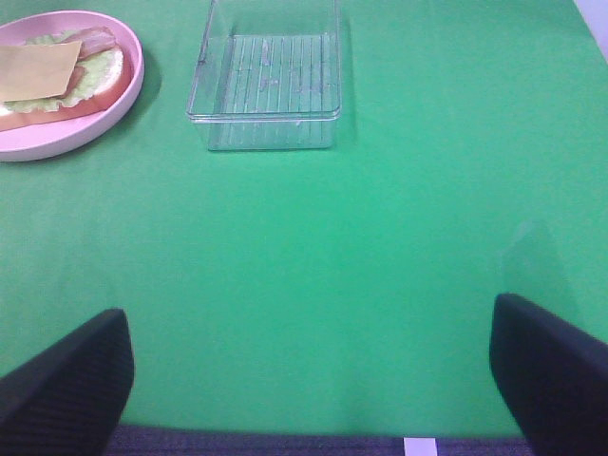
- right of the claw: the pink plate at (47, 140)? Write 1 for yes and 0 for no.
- 0
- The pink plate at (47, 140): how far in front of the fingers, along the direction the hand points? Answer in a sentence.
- Ignoring sideways offset, the pink plate at (47, 140) is ahead of the fingertips along the approach axis by 349 millimetres.
